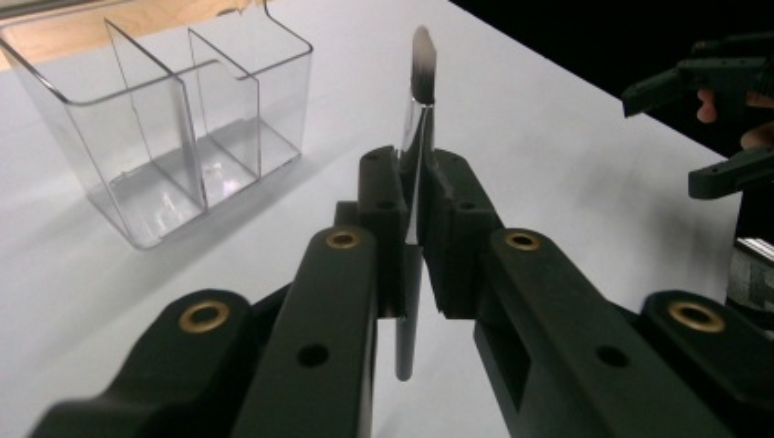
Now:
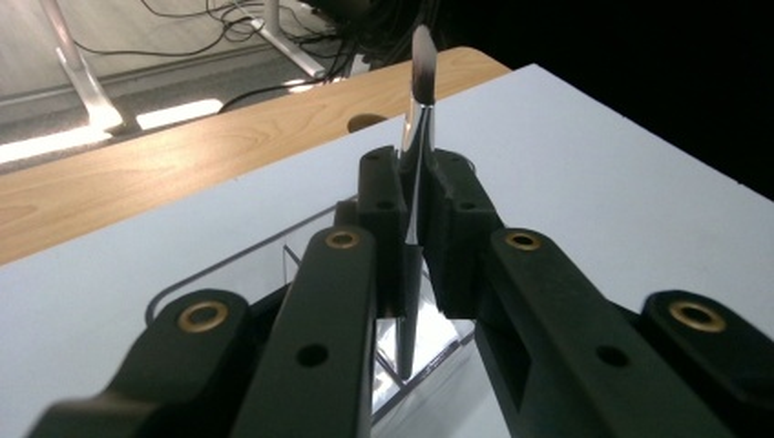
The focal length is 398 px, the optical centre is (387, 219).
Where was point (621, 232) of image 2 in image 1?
[440, 88]
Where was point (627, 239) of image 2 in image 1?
[443, 92]
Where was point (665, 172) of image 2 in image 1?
[488, 50]
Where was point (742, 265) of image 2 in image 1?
[529, 109]
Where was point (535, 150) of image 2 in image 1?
[380, 32]
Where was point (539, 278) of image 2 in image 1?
on the gripper
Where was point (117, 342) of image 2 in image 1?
[0, 151]
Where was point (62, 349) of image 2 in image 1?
out of view
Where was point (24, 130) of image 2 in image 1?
out of view
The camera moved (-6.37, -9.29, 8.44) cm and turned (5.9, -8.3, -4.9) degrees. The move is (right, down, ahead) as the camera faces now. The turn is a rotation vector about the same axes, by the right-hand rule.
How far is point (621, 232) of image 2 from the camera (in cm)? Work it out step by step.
Match in image 1: (440, 88)
Lens distortion: small
With the camera's turn undone = (440, 88) rotated by (-5.9, 8.3, 4.9) degrees = (507, 136)
Shift in x = 507 - 621 = -114 px
Pixels from centre = 507 - 387 = 120 px
Depth = (focal length * move right - pixels from centre * move ahead) / shift = (398 * (-6.37) - 120 * 8.44) / (-114) = (-2535.26 - 1012.8) / (-114) = -3548.06 / (-114) = 31.1 cm
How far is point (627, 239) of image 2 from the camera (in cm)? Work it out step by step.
Match in image 1: (443, 92)
Lens distortion: small
With the camera's turn undone = (443, 92) rotated by (-5.9, 8.3, 4.9) degrees = (510, 140)
Shift in x = 510 - 627 = -117 px
Pixels from centre = 510 - 387 = 123 px
Depth = (focal length * move right - pixels from centre * move ahead) / shift = (398 * (-6.37) - 123 * 8.44) / (-117) = (-2535.26 - 1038.12) / (-117) = -3573.38 / (-117) = 30.5 cm
